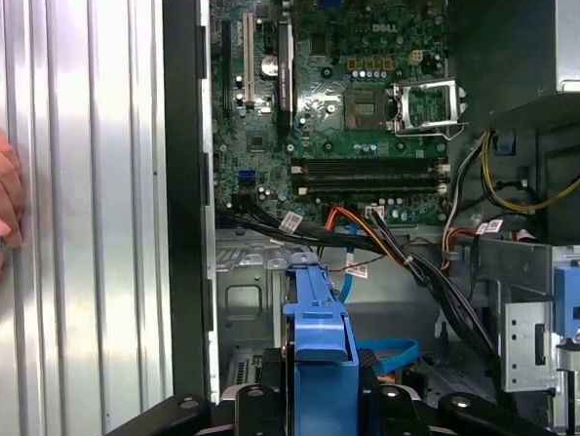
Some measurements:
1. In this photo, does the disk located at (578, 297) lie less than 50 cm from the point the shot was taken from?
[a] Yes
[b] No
a
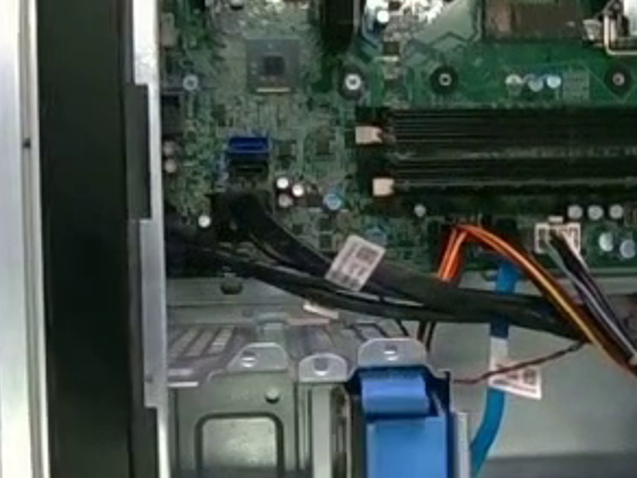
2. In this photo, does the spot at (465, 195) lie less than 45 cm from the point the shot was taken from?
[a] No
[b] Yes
b
